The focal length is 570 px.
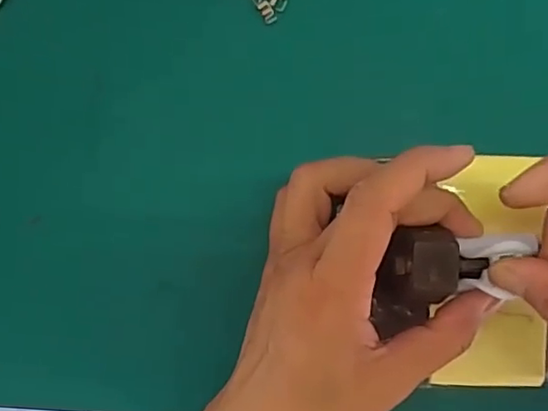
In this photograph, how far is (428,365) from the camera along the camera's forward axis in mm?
243

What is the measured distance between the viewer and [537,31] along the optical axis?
11.89 inches

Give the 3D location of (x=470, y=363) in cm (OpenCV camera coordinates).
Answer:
(9.6, 7.9, 29.1)

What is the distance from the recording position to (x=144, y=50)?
393mm

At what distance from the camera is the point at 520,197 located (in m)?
0.226

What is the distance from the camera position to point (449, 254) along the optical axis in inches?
9.18

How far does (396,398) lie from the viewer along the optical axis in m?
0.247

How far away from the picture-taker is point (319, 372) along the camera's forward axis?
0.741 feet

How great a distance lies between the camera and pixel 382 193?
0.220m

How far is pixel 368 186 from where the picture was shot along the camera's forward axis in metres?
0.221
